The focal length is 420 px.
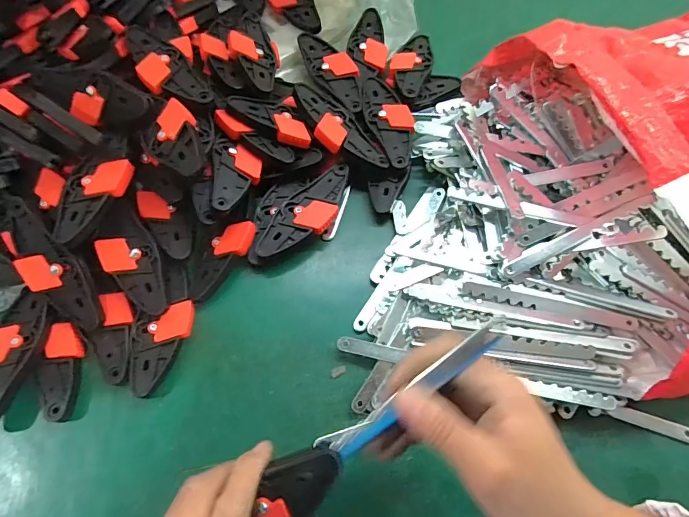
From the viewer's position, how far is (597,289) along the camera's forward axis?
37.1cm

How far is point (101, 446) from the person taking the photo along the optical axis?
33.6cm

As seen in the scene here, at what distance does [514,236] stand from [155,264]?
12.61 inches

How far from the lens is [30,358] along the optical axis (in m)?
0.348

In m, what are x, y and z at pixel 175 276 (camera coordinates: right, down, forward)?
(-0.158, 0.017, 0.388)

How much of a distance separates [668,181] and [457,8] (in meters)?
0.370

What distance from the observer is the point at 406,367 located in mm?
245

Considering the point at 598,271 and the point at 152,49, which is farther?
the point at 152,49

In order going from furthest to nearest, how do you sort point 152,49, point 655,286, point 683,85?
point 152,49, point 655,286, point 683,85

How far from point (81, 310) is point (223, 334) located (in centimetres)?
12.1

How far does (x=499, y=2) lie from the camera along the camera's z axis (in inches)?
21.01

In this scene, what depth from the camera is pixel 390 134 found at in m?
0.426

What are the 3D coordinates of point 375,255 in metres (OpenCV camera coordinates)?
(0.030, -0.003, 0.409)

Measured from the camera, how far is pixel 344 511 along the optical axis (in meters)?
0.317

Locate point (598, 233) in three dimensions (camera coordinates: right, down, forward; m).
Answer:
(0.222, -0.022, 0.364)

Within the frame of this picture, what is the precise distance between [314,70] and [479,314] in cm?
31.5

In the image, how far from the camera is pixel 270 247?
38.7 cm

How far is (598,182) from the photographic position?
1.264 feet

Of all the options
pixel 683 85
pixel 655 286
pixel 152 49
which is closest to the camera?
pixel 683 85

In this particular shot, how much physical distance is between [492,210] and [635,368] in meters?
0.183

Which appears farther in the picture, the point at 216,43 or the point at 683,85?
the point at 216,43

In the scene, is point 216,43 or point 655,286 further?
point 216,43

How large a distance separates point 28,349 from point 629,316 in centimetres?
51.4
